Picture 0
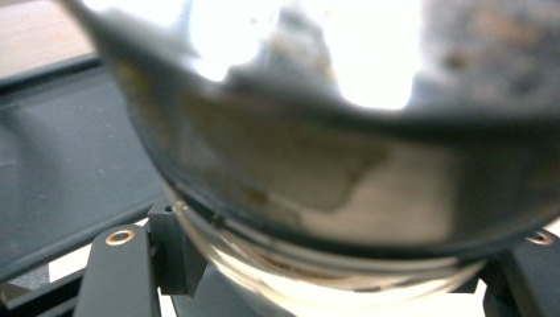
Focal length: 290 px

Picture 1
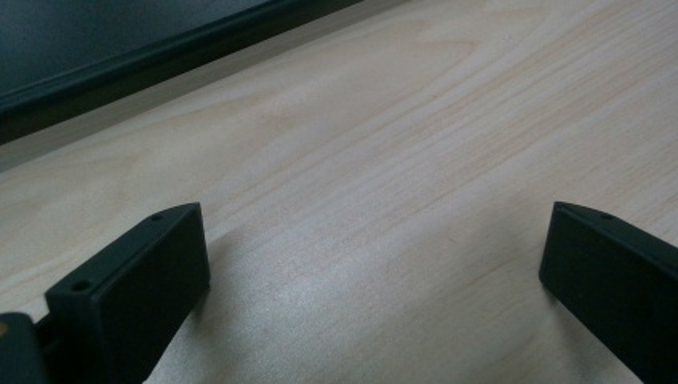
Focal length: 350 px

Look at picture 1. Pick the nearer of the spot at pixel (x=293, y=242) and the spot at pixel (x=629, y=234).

Pretty sure it's the spot at pixel (x=629, y=234).

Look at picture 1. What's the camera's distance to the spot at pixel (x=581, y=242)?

It's about 7.1 centimetres away.

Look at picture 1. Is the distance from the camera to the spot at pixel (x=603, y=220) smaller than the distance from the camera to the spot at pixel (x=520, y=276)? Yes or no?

Yes.

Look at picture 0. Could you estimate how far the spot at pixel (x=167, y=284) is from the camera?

The depth is 7.4 centimetres.

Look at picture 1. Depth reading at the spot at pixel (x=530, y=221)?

About 10.9 centimetres.

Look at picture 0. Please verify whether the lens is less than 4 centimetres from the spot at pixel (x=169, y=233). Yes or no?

No.

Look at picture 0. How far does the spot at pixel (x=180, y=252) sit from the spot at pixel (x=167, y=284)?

It comes to 0.9 centimetres.

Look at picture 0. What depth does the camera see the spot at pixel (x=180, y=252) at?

I'd say 7.4 centimetres.

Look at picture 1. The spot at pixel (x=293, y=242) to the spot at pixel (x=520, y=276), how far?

Roughly 6.8 centimetres in a straight line.

